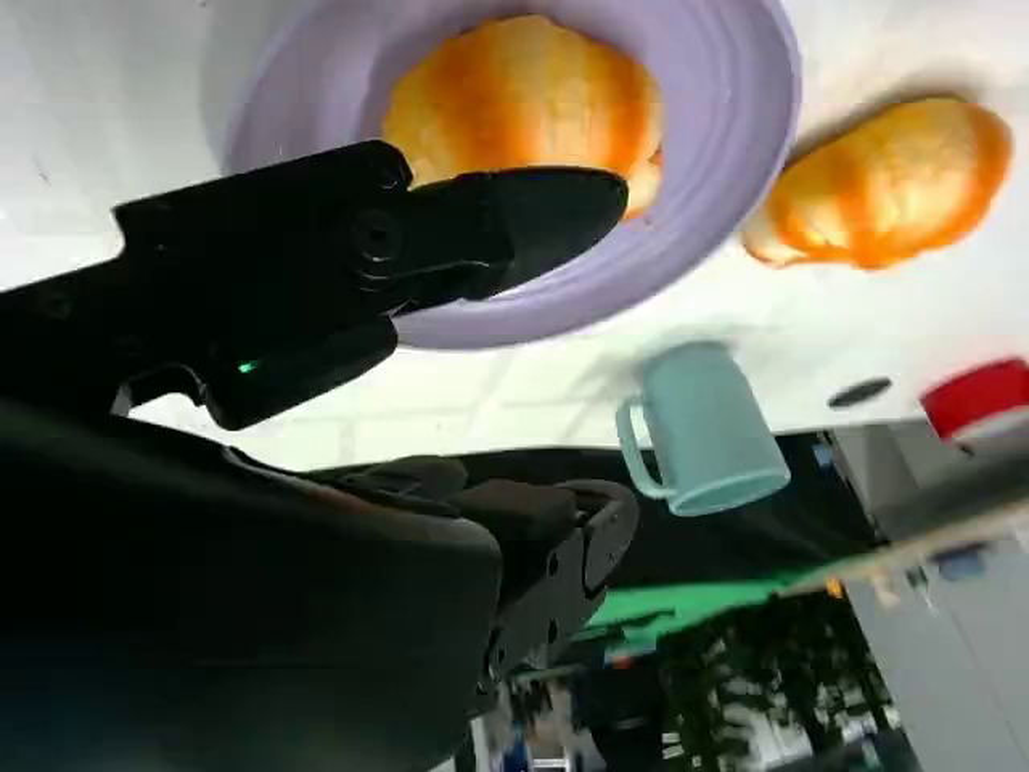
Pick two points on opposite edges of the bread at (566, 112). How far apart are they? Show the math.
Physical size ≈ 8.2 cm
Edge pixels: (394, 89), (662, 125)
Size in pixels = √((662 − 394)² + (125 − 89)²) = 270 px
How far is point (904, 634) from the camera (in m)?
2.095
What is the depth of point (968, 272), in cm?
40.2
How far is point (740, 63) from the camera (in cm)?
20.3
